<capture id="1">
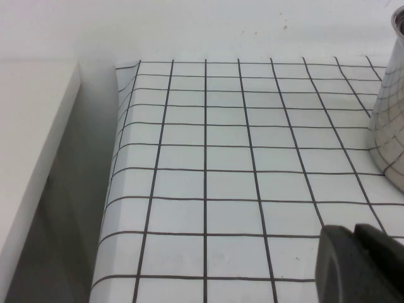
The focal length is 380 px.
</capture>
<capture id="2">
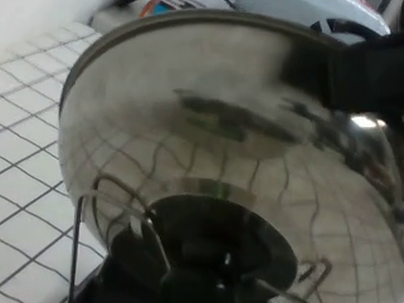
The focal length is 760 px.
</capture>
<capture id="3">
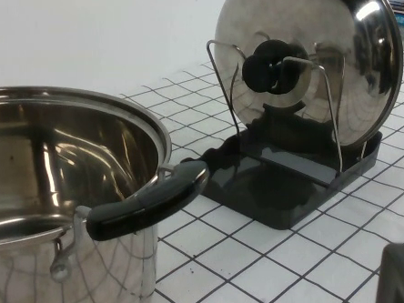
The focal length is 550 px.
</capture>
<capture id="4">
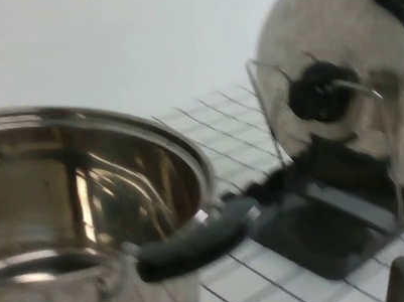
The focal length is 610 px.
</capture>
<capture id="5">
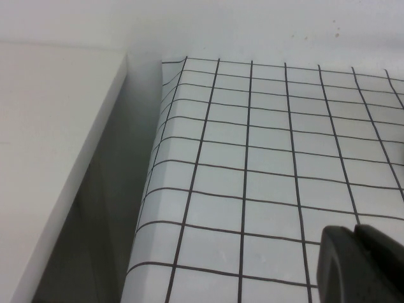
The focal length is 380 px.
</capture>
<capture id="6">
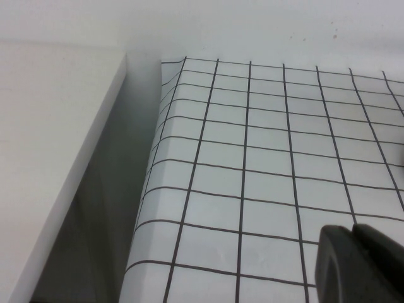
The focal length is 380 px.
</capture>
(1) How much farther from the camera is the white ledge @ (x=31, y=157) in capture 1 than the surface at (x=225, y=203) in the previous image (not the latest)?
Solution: 5.1 cm
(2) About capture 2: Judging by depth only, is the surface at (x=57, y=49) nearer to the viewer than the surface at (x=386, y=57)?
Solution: No
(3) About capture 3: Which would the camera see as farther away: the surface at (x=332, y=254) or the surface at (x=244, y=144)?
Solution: The surface at (x=244, y=144)
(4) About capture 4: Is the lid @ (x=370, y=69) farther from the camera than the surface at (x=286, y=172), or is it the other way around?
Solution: The surface at (x=286, y=172)
